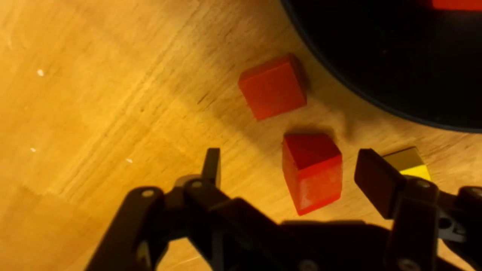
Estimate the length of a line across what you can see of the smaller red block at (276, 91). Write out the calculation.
Real size ≈ 3.1 cm
Edge pixels: (265, 62), (284, 112)
Size in pixels = √((284 − 265)² + (112 − 62)²) = 53 px
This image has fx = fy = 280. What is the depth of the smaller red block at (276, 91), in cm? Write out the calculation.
Depth = focal length × real size / size in pixels = 280 × 3.1 / 53 = 16.4 cm
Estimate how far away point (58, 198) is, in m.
0.278
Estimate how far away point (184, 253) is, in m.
0.302
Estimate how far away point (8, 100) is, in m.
0.214
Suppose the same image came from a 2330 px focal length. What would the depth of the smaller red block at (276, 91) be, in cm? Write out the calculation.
Depth = focal length × real size / size in pixels = 2330 × 3.1 / 53 = 136.3 cm
